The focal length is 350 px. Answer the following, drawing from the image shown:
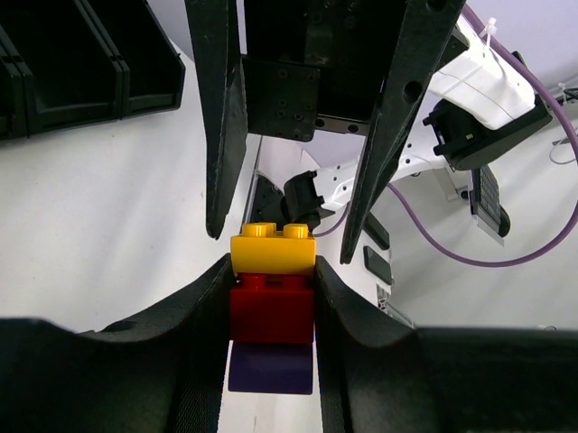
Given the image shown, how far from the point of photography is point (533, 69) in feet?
2.278

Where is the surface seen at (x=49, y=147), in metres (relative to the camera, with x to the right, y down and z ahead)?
(-0.279, -0.083, 0.409)

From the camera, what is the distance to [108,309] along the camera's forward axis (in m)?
0.398

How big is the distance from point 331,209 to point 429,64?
46.0cm

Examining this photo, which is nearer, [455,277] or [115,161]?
[115,161]

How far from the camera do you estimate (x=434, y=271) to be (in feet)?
5.009

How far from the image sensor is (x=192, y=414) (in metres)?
0.082

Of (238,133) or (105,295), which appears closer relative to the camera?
(238,133)

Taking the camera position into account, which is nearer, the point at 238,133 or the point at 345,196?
the point at 238,133

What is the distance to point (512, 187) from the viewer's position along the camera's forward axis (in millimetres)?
1089

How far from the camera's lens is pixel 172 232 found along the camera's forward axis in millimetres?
506

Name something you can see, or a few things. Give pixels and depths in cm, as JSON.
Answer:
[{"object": "yellow brick", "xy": [273, 253], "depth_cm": 13.0}, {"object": "black divided tray", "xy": [118, 90], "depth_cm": 44.3}, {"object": "red brick", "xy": [272, 311], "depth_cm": 12.6}]

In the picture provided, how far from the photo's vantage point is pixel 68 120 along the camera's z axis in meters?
0.406

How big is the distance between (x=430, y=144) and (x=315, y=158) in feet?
1.536

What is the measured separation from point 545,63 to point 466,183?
0.315 metres

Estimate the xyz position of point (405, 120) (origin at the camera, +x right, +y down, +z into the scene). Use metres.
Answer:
(0.048, -0.040, 0.142)

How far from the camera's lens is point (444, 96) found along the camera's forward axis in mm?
370

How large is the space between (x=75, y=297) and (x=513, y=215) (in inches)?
50.76
